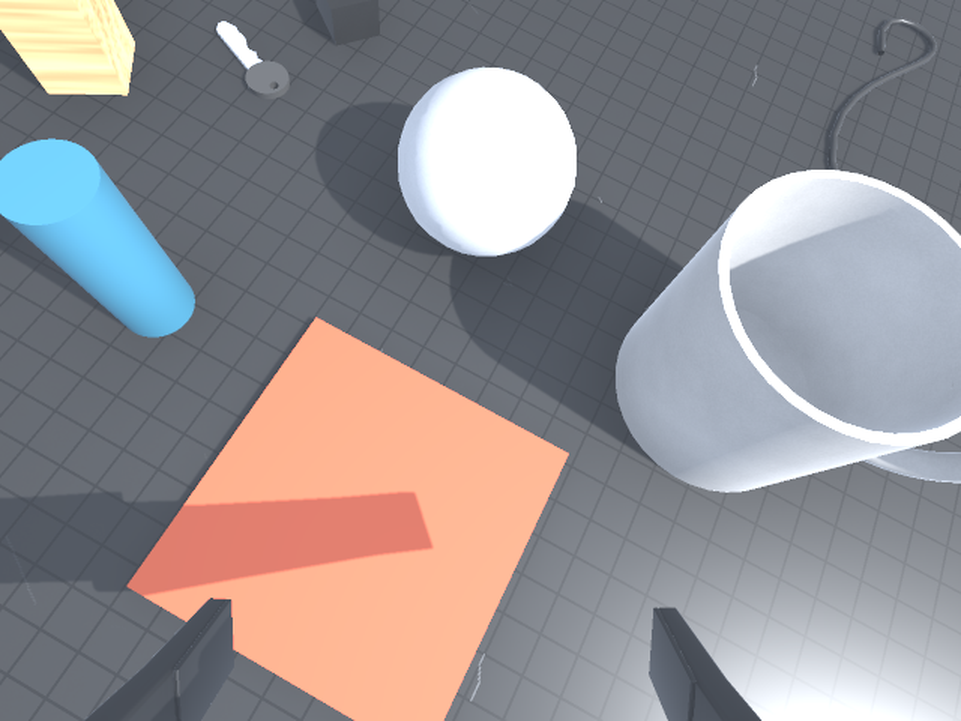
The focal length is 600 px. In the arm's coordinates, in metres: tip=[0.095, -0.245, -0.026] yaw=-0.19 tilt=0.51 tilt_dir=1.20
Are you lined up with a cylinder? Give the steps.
Cylinder: at (93, 235)
Going straight down, the gripper lands at: (431, 619)
Error right in the picture ≈ -0.099 m
Error up in the picture ≈ 0.099 m
Picture right, in the arm's axes = (cos(yaw), sin(yaw)) = (cos(-0.19), sin(-0.19)) = (0.982, -0.189)
Picture up, in the arm's axes = (-sin(yaw), cos(yaw)) = (0.189, 0.982)
Move = error right × picture right + error up × picture up = -0.099 × (0.982, -0.189) + 0.099 × (0.189, 0.982) = (-0.079, 0.116) m
Goal = tip + move = (0.095, -0.245) + (-0.079, 0.116) = (0.016, -0.129) m
Length of the move = √((-0.079)² + 0.116²) = 0.140 m
Lined up (within 0.02 m)? 0.140 ≥ 0.02, so no
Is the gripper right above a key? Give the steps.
Key: at (257, 68)
Going straight down, the gripper lands at: (431, 619)
Error right in the picture ≈ -0.088 m
Error up in the picture ≈ 0.223 m
Picture right, in the arm's axes = (cos(yaw), sin(yaw)) = (cos(-0.19), sin(-0.19)) = (0.982, -0.189)
Picture up, in the arm's axes = (-sin(yaw), cos(yaw)) = (0.189, 0.982)
Move = error right × picture right + error up × picture up = -0.088 × (0.982, -0.189) + 0.223 × (0.189, 0.982) = (-0.044, 0.236) m
Goal = tip + move = (0.095, -0.245) + (-0.044, 0.236) = (0.051, -0.009) m
Length of the move = √((-0.044)² + 0.236²) = 0.240 m
Lined up (within 0.02 m)? 0.240 ≥ 0.02, so no
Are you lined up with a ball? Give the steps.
Ball: at (487, 161)
Going straight down, the gripper lands at: (431, 619)
Error right in the picture ≈ 0.009 m
Error up in the picture ≈ 0.139 m
Picture right, in the arm's axes = (cos(yaw), sin(yaw)) = (cos(-0.19), sin(-0.19)) = (0.982, -0.189)
Picture up, in the arm's axes = (-sin(yaw), cos(yaw)) = (0.189, 0.982)
Move = error right × picture right + error up × picture up = 0.009 × (0.982, -0.189) + 0.139 × (0.189, 0.982) = (0.035, 0.135) m
Goal = tip + move = (0.095, -0.245) + (0.035, 0.135) = (0.130, -0.110) m
Length of the move = √(0.035² + 0.135²) = 0.139 m
Lined up (within 0.02 m)? 0.139 ≥ 0.02, so no
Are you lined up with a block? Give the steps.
Block: at (71, 44)
Going straight down, the gripper lands at: (431, 619)
Error right in the picture ≈ -0.149 m
Error up in the picture ≈ 0.204 m
Picture right, in the arm's axes = (cos(yaw), sin(yaw)) = (cos(-0.19), sin(-0.19)) = (0.982, -0.189)
Picture up, in the arm's axes = (-sin(yaw), cos(yaw)) = (0.189, 0.982)
Move = error right × picture right + error up × picture up = -0.149 × (0.982, -0.189) + 0.204 × (0.189, 0.982) = (-0.108, 0.228) m
Goal = tip + move = (0.095, -0.245) + (-0.108, 0.228) = (-0.013, -0.017) m
Length of the move = √((-0.108)² + 0.228²) = 0.252 m
Lined up (within 0.02 m)? 0.252 ≥ 0.02, so no
